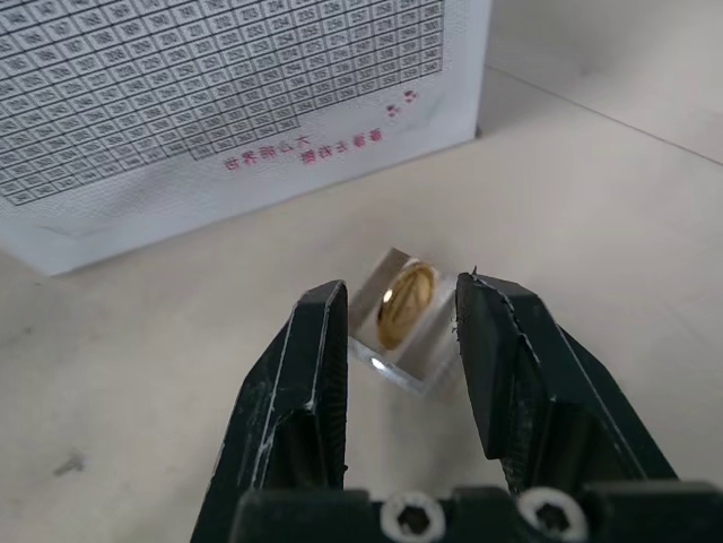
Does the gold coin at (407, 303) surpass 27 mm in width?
no

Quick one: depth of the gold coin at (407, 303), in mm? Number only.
124

